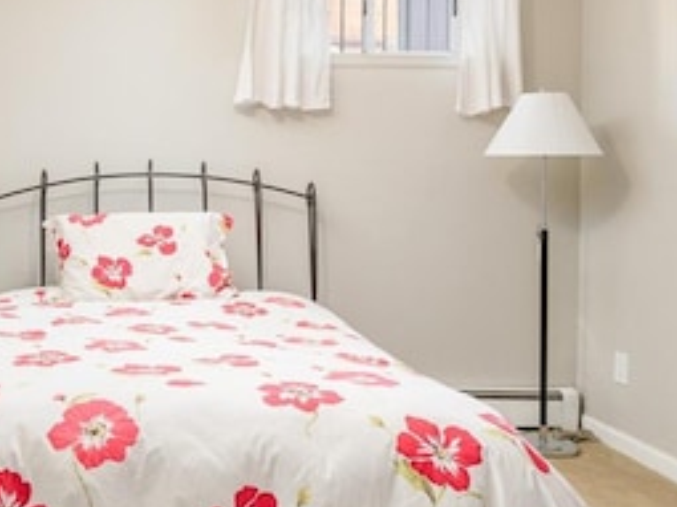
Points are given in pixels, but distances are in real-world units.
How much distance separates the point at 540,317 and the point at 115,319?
2.16 meters

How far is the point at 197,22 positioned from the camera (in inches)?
151

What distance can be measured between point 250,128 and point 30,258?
1.14m

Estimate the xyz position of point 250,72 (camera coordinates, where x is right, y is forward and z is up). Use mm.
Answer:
(-390, 3848, 795)

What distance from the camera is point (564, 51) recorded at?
4.29 metres

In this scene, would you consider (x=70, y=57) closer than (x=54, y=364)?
No

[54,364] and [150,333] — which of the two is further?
[150,333]

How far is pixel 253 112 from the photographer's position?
3934 millimetres

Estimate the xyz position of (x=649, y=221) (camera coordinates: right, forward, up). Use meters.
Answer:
(1.19, 3.85, 0.13)

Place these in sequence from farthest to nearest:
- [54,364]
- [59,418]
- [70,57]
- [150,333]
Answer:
[70,57] → [150,333] → [54,364] → [59,418]

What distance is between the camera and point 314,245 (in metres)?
3.99

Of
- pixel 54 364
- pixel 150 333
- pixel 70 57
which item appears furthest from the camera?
pixel 70 57

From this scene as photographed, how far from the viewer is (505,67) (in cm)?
414

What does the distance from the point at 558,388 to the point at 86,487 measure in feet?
10.2

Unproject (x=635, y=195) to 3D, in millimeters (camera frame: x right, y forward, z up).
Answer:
(1177, 3947, 248)

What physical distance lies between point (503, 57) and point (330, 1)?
31.6 inches

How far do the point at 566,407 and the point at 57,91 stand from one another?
268 centimetres

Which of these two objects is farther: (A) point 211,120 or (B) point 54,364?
(A) point 211,120

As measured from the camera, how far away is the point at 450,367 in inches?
166

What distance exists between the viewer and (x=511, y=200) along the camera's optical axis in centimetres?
423

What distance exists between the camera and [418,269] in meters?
4.15

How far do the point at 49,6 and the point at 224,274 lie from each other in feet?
4.78

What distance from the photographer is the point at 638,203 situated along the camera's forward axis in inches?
155
